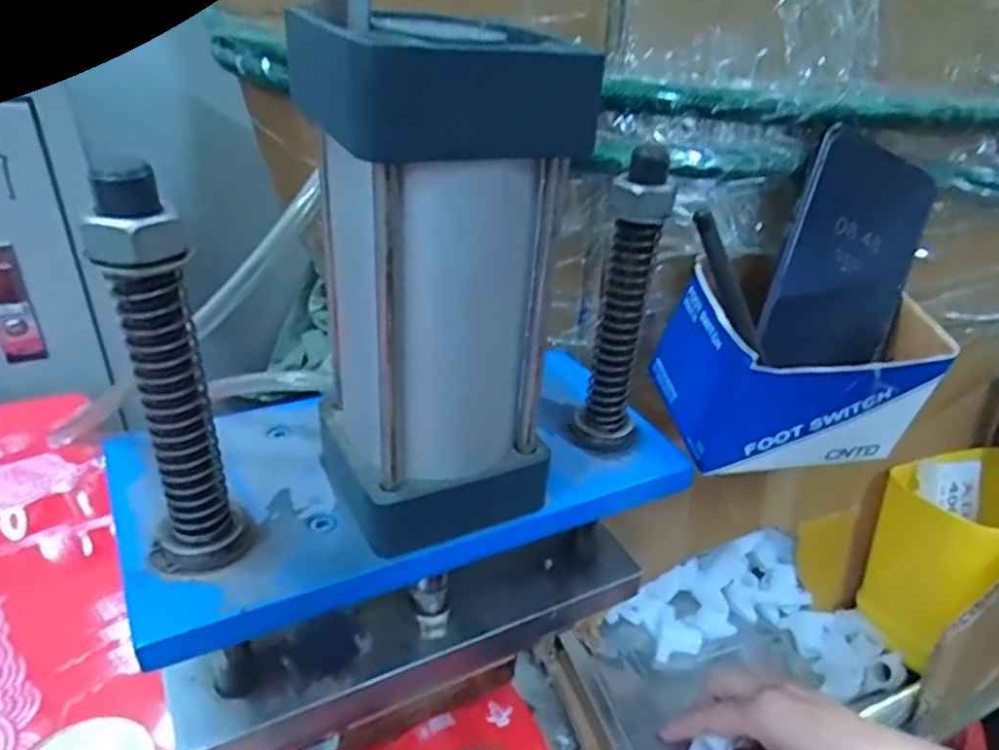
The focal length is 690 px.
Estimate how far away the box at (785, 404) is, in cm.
36.7
